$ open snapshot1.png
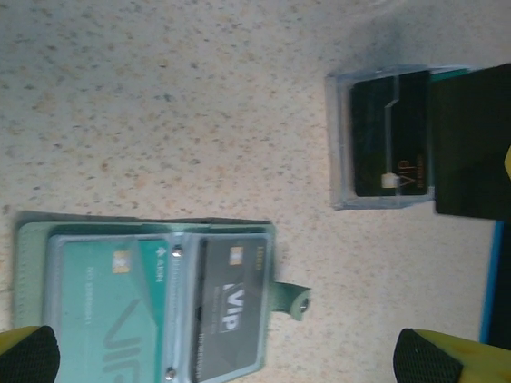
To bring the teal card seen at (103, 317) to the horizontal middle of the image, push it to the right.
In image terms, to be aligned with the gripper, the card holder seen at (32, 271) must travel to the right.
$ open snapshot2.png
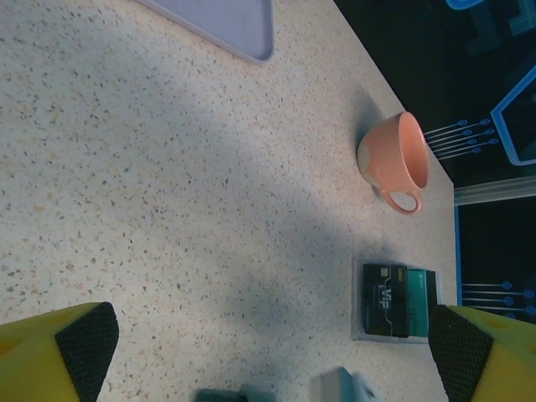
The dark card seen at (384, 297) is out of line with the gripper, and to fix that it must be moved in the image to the left.
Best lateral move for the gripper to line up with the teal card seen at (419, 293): right.
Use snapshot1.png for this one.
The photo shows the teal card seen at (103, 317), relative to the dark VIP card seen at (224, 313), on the left.
